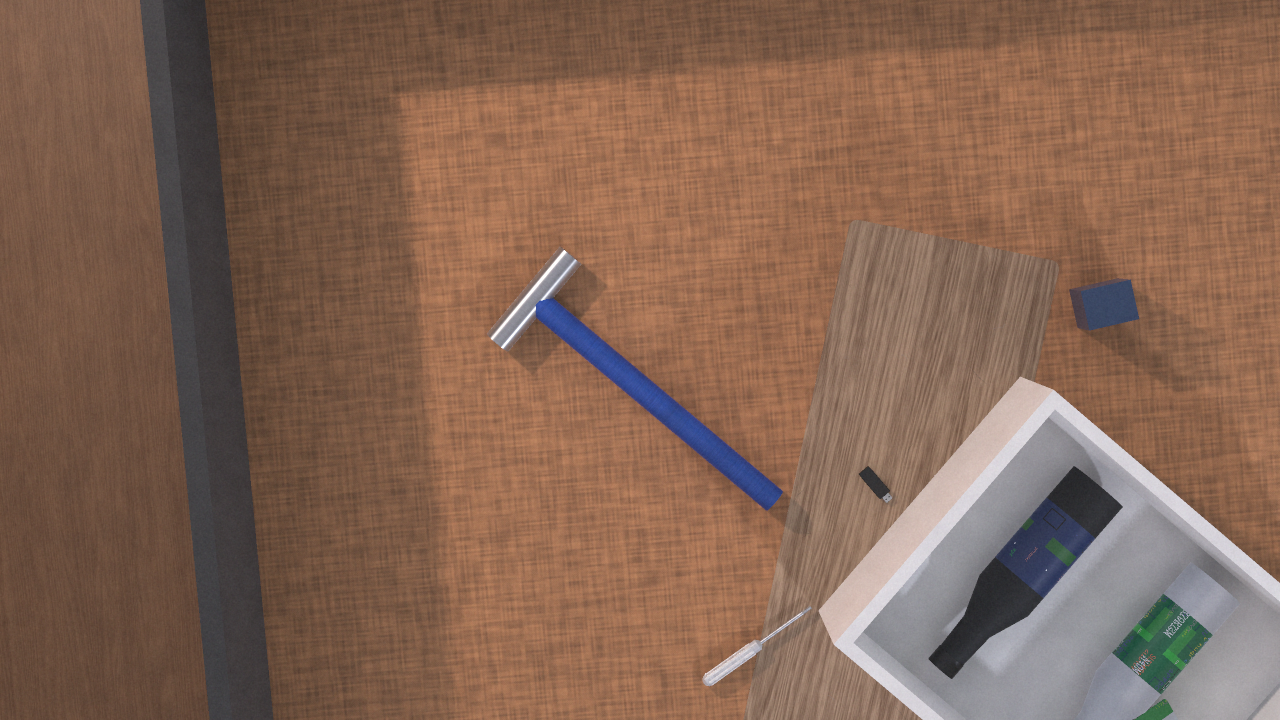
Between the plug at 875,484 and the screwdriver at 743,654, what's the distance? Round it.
0.2 m
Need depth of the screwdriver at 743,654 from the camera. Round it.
2.1 m
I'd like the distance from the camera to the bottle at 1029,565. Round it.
2.0 m
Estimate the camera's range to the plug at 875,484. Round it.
2.1 m
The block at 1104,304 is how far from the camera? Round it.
2.0 m
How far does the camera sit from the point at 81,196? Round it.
2.9 m
